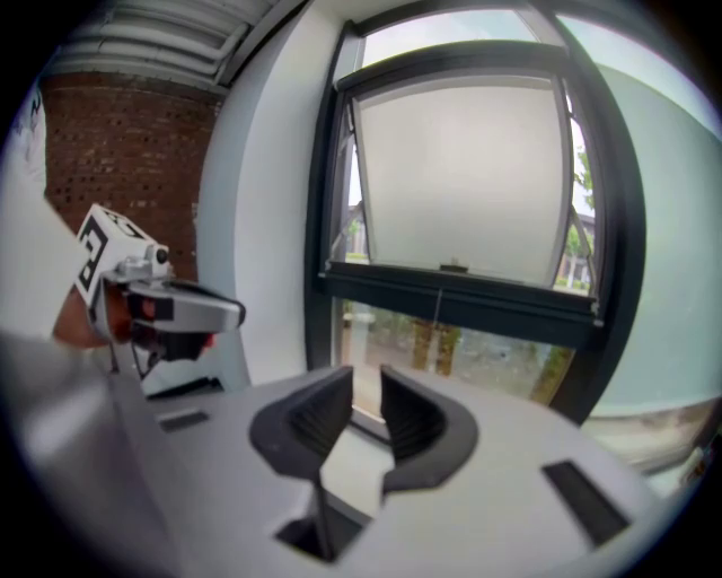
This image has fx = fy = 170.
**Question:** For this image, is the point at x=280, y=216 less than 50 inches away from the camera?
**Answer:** Yep

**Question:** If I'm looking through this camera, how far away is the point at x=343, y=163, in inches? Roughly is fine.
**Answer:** About 24 inches

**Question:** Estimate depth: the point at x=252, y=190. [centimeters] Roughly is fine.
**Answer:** About 39 centimeters

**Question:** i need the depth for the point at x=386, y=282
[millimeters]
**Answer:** About 476 millimeters

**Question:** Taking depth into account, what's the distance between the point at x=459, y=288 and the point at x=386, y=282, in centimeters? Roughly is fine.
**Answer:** About 19 centimeters

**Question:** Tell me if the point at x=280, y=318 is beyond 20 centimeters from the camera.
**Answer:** Yep

